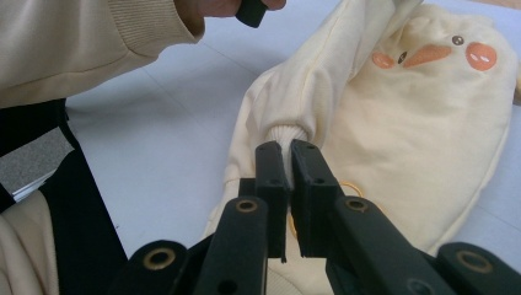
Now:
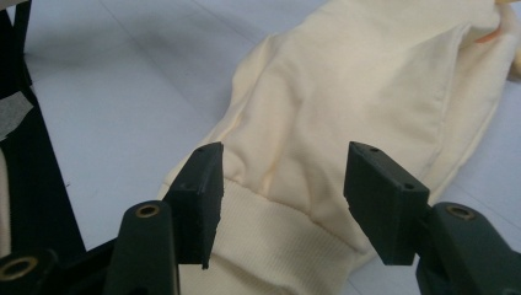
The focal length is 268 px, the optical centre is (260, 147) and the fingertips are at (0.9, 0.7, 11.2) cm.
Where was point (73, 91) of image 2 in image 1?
[112, 139]
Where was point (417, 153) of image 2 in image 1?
[439, 182]
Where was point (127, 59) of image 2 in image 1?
[158, 106]
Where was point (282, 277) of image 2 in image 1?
out of view
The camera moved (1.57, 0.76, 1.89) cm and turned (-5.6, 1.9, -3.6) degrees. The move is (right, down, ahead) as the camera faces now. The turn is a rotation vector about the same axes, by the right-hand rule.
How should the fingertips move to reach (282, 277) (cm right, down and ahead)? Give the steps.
Match in image 1: out of view, so can't triangulate
Depth by eye ~ 13.7 cm
Right of the camera = (x - centre x) * depth / focal length = (282 - 260) * 13.7 / 268 = 1.1 cm
Down from the camera = (y - centre y) * depth / focal length = (277 - 147) * 13.7 / 268 = 6.6 cm
From the fingertips = (right, down, depth) - fingertips = (1.1, 6.6, 13.7) - (0.9, 0.7, 11.2) = (0.2, 5.9, 2.5) cm
Between the fingers? no
